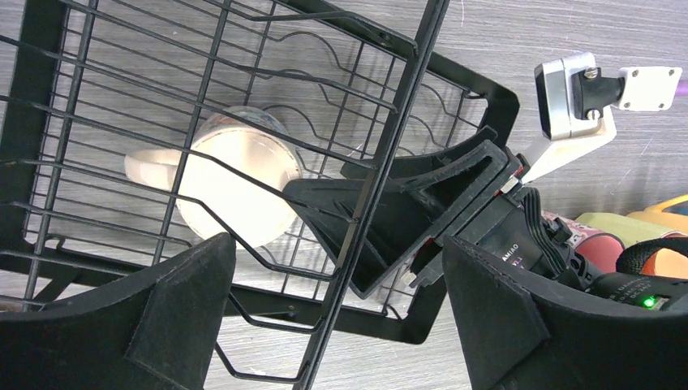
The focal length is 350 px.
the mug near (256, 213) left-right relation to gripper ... left
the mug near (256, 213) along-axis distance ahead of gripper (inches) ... 1.9
